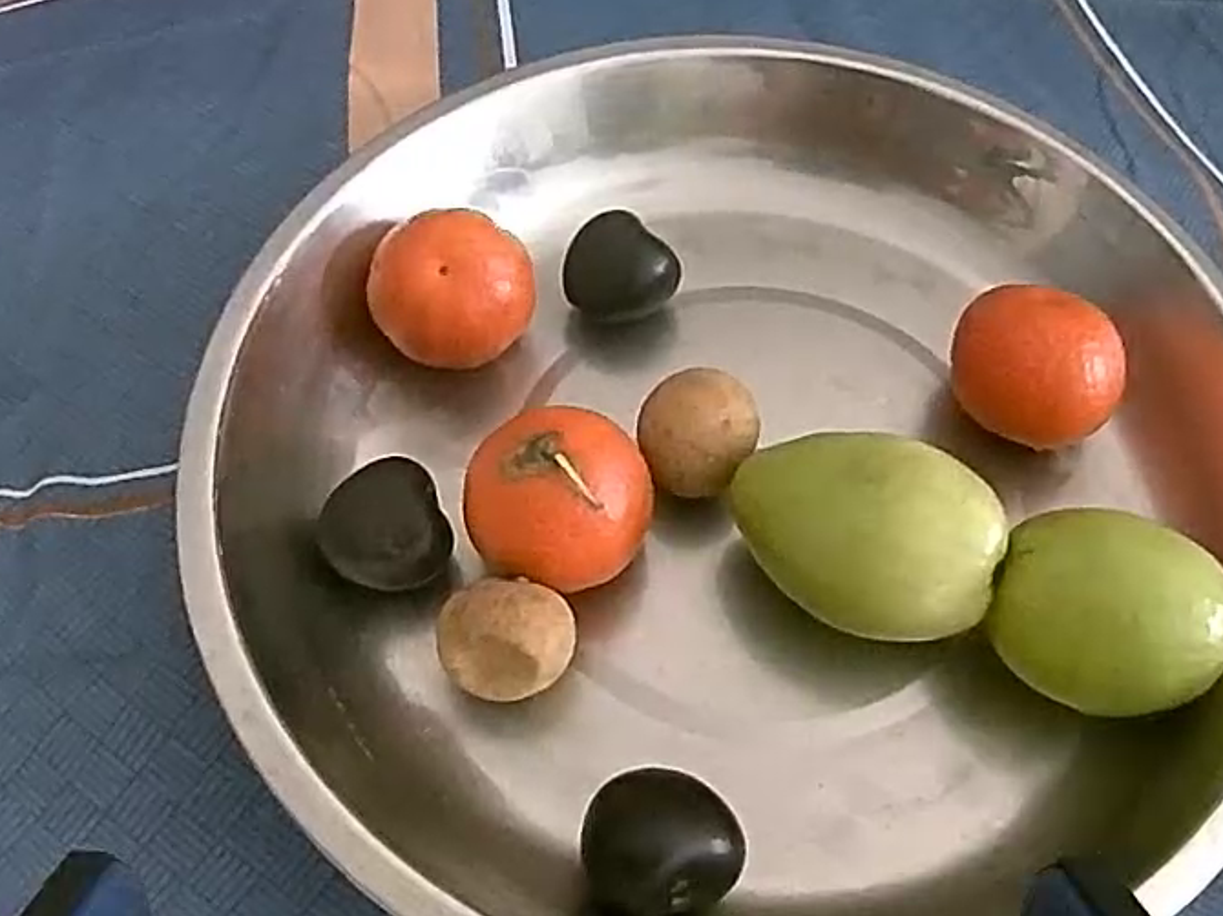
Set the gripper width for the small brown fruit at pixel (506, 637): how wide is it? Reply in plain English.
The width of the small brown fruit at pixel (506, 637) is 26 mm.

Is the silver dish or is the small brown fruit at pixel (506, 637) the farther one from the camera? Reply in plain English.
Measured from the camera, the farther of the silver dish and the small brown fruit at pixel (506, 637) is the silver dish.

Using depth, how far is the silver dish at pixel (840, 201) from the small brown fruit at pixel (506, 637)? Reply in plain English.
The distance from the silver dish at pixel (840, 201) to the small brown fruit at pixel (506, 637) is 152 mm.

